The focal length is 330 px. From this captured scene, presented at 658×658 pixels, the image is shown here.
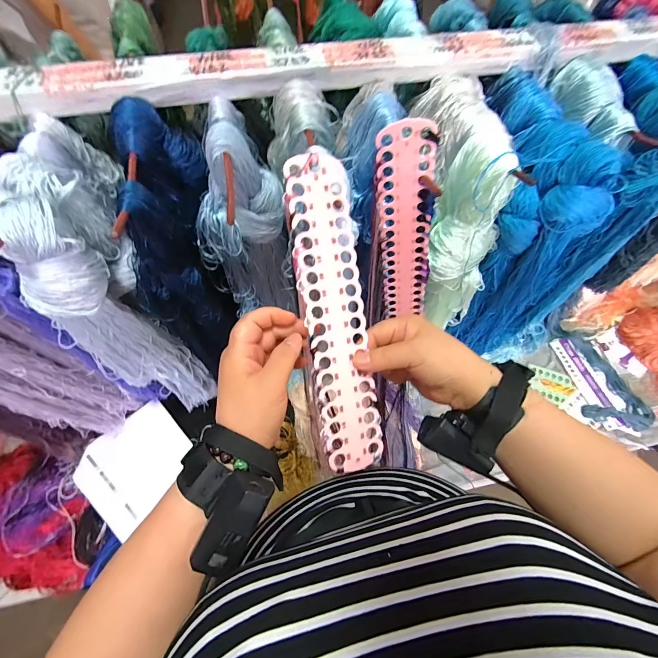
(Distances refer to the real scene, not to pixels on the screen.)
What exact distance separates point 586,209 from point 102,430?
89.9 cm

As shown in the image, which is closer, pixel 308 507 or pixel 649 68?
pixel 308 507

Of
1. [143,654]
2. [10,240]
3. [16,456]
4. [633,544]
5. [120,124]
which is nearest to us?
[143,654]

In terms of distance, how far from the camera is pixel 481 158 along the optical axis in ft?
1.27

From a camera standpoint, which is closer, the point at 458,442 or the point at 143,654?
the point at 143,654

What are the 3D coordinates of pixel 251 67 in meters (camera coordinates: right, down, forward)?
(-0.092, -0.312, 0.396)

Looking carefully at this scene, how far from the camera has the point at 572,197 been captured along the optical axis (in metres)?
0.38

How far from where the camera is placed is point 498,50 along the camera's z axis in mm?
439

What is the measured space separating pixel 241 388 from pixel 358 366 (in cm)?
11.0

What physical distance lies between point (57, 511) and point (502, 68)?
43.61 inches

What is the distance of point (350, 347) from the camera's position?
31.8 centimetres

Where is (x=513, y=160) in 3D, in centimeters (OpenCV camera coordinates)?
(20.4, -18.6, 36.7)

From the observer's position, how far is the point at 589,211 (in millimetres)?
381

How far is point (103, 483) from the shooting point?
2.302 ft

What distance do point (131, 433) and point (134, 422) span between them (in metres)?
0.02

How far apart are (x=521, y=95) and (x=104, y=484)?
1008 mm

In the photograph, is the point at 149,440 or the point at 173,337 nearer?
the point at 173,337

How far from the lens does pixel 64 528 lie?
0.68m

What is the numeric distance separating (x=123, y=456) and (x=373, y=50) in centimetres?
87.2

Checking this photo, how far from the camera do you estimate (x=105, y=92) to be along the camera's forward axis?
37.2 centimetres

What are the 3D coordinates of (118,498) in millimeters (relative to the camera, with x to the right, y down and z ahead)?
(-449, 361, 708)

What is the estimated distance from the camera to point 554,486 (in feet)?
0.94

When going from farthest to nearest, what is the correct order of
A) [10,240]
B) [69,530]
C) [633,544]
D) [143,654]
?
[69,530], [10,240], [633,544], [143,654]
